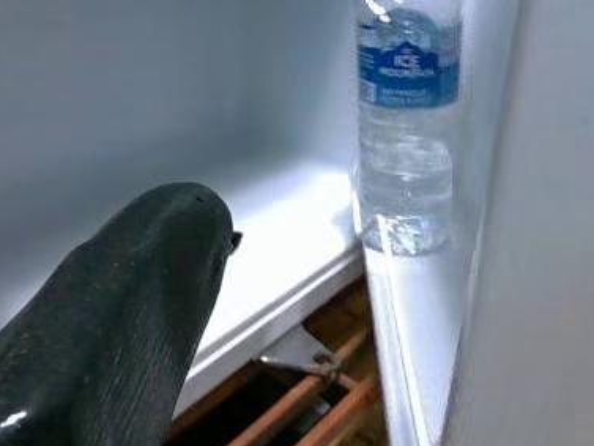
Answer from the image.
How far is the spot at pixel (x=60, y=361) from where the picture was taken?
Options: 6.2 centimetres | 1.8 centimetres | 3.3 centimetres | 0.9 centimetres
6.2 centimetres
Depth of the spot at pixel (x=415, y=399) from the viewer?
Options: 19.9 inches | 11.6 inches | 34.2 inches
11.6 inches
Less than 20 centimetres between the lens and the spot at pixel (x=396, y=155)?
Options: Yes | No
No
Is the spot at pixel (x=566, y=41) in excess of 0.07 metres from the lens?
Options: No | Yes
Yes
